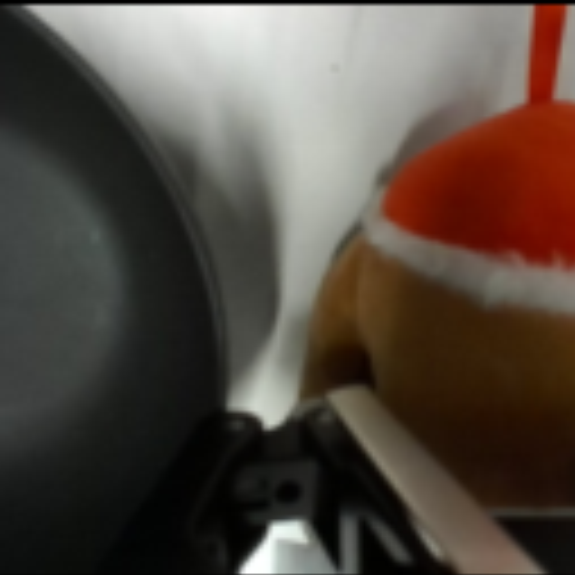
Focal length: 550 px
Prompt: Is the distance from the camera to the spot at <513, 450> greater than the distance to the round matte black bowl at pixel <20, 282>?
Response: No.

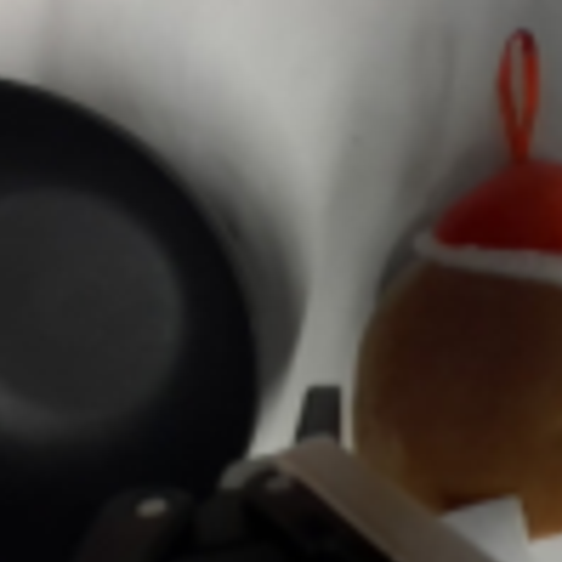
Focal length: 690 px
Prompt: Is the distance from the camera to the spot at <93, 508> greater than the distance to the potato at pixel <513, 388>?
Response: Yes.

